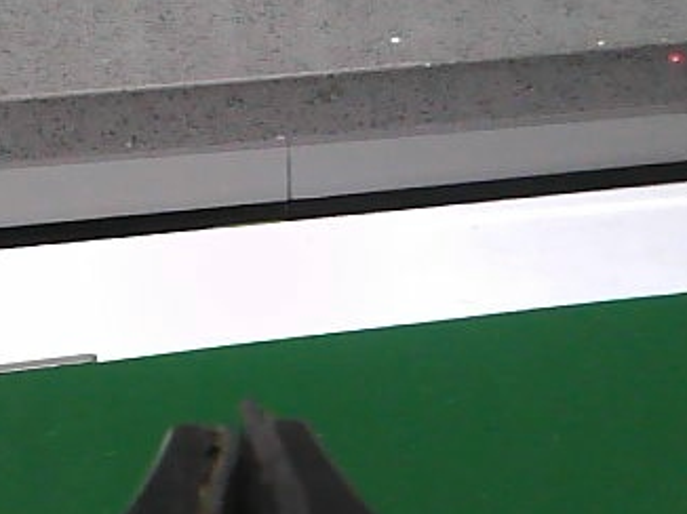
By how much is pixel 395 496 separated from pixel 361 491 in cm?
1.1

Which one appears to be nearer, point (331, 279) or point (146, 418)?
point (146, 418)

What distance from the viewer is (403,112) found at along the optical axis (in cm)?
58.7

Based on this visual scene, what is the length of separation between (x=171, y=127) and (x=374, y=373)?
0.224m

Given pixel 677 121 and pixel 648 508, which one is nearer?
pixel 648 508

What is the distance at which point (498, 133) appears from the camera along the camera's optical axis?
0.613m

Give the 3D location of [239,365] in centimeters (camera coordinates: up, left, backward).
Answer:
(-4.3, 4.1, -40.8)

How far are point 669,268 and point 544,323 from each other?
0.579 feet

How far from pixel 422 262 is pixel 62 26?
257 millimetres

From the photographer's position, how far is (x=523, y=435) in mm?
380

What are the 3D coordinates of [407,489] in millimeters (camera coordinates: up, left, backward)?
(-80, -22, -359)

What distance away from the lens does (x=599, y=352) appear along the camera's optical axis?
417 mm

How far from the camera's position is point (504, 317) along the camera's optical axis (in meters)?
0.433

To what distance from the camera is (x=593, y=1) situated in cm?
63.2

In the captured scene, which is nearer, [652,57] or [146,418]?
[146,418]

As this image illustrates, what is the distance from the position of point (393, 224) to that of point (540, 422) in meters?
0.241

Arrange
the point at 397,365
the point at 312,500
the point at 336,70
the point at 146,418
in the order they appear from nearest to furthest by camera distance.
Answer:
the point at 312,500, the point at 146,418, the point at 397,365, the point at 336,70

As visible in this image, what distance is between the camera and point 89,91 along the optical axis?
542 mm

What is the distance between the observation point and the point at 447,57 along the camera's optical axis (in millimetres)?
574

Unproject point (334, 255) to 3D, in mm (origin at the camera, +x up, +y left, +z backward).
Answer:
(1, 5, -585)

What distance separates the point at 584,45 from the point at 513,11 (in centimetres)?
5.6

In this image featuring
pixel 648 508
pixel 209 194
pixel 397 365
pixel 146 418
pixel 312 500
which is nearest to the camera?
pixel 312 500

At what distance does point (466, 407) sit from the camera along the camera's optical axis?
392 millimetres
